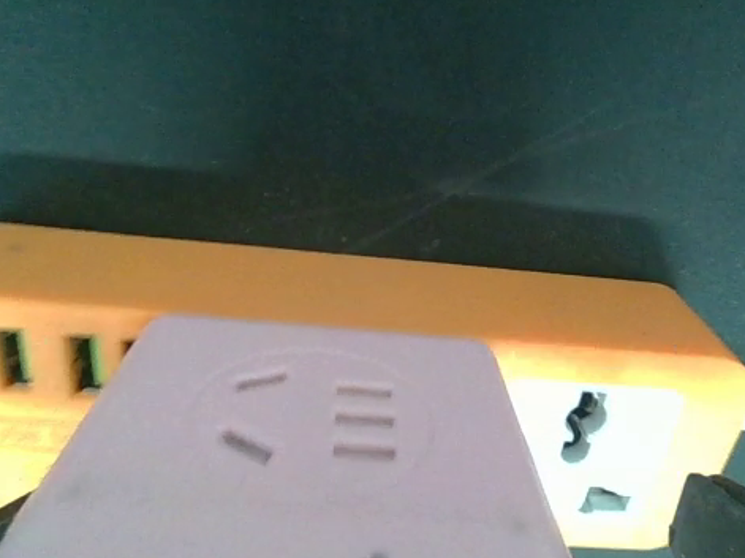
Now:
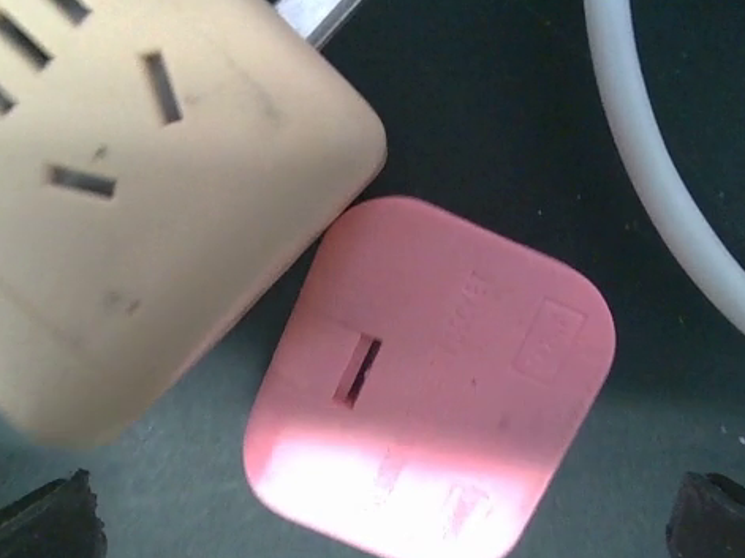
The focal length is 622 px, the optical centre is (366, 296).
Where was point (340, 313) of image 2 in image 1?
out of view
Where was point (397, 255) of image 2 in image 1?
out of view
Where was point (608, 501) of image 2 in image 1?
out of view
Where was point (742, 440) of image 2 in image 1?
out of view
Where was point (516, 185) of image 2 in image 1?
out of view
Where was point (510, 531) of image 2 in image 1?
out of view
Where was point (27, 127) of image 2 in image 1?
out of view
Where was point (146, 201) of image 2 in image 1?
out of view
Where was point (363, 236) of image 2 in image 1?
out of view
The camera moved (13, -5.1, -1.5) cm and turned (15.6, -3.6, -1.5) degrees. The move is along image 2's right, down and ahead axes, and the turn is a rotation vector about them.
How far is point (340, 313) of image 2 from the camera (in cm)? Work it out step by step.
In image 1: out of view, so can't triangulate
Estimated depth ~ 11.1 cm
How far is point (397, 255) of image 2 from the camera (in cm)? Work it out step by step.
In image 1: out of view, so can't triangulate
Estimated depth ~ 10.9 cm
